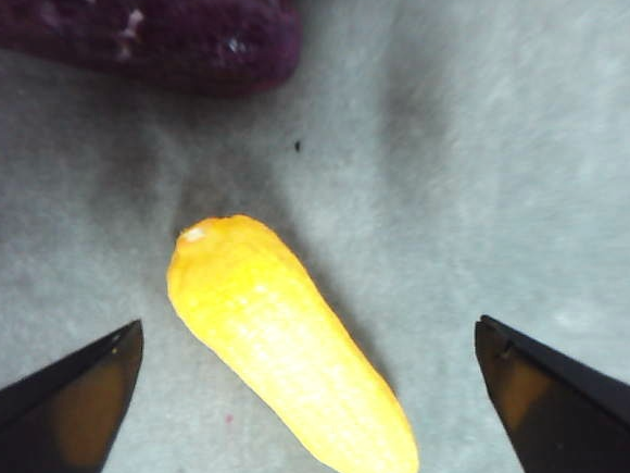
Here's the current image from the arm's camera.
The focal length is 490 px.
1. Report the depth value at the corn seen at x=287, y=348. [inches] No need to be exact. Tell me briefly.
The corn seen at x=287, y=348 sits about 6 inches away.
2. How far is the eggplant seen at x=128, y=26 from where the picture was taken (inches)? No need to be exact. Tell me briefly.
Somewhere near 5 inches.
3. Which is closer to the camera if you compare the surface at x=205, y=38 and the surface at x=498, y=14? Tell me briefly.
The surface at x=205, y=38 is closest.
